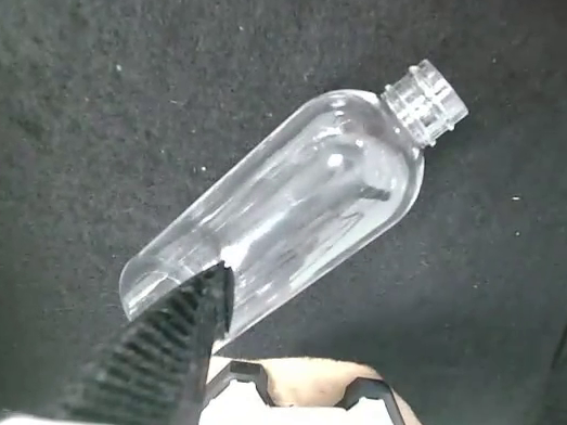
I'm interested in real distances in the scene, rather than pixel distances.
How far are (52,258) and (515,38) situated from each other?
6.56 inches

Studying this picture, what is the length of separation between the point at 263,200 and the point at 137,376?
0.08 m

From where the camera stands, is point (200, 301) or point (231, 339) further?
point (231, 339)

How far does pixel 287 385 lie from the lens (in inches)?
8.09

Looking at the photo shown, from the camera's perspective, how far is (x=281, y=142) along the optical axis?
151 mm

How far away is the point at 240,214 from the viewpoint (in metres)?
0.16

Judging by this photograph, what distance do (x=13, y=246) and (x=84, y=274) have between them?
2.6 centimetres

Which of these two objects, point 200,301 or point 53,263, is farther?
point 53,263

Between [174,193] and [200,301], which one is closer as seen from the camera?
[200,301]

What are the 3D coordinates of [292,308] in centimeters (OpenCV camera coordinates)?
(0.3, 3.6, 18.5)

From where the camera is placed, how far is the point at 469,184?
158 mm

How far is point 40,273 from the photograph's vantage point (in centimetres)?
18.3

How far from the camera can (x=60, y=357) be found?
0.20 metres

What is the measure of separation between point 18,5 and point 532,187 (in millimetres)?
162

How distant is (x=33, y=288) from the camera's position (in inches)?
7.35

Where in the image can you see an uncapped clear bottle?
[281, 220]

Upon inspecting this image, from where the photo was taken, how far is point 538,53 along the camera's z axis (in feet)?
0.45

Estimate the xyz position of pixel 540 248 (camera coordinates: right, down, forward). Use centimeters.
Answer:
(8.7, 1.2, 16.9)
